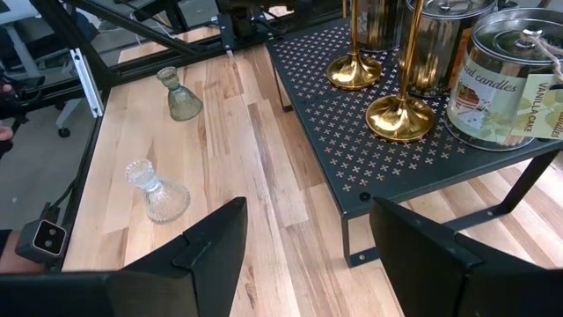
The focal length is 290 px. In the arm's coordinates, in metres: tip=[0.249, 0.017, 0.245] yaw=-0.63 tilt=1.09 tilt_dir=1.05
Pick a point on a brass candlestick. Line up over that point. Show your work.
Brass candlestick: at (399, 115)
Spot straight below the gripper: below the picture
Offset right in the picture ≈ 0.079 m
Offset up in the picture ≈ 0.159 m
Picture right, in the arm's axes = (cos(yaw), sin(yaw)) = (cos(-0.63), sin(-0.63)) = (0.808, -0.589)
Picture up, in the arm's axes = (-sin(yaw), cos(yaw)) = (0.589, 0.808)
Move = offset right * picture right + offset up * picture up = 0.079 * (0.808, -0.589) + 0.159 * (0.589, 0.808) = (0.157, 0.082) m
Target = tip + move = (0.249, 0.017) + (0.157, 0.082) = (0.406, 0.099) m
Length of the move = sqrt(0.157^2 + 0.082^2) = 0.177 m
Lined up already (within 0.02 m)? 0.177 >= 0.02, so no
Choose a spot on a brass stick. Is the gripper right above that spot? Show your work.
Brass stick: at (417, 14)
Spot straight below the gripper: below the picture
Offset right in the picture ≈ 0.088 m
Offset up in the picture ≈ 0.168 m
Picture right, in the arm's axes = (cos(yaw), sin(yaw)) = (cos(-0.63), sin(-0.63)) = (0.808, -0.589)
Picture up, in the arm's axes = (-sin(yaw), cos(yaw)) = (0.589, 0.808)
Move = offset right * picture right + offset up * picture up = 0.088 * (0.808, -0.589) + 0.168 * (0.589, 0.808) = (0.170, 0.084) m
Target = tip + move = (0.249, 0.017) + (0.170, 0.084) = (0.419, 0.101) m
Length of the move = sqrt(0.170^2 + 0.084^2) = 0.190 m
Lined up (within 0.02 m)? 0.190 >= 0.02, so no
